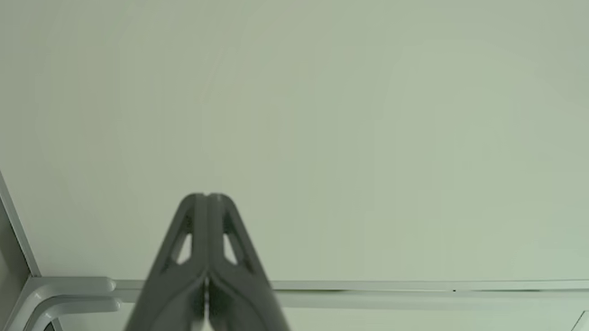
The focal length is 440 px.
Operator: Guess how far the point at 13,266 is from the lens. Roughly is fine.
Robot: around 34 inches
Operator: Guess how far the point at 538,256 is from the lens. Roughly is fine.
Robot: around 35 inches
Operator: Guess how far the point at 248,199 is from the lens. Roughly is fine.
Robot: around 30 inches
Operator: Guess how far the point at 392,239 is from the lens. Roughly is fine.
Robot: around 33 inches
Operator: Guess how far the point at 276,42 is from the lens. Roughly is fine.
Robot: around 25 inches
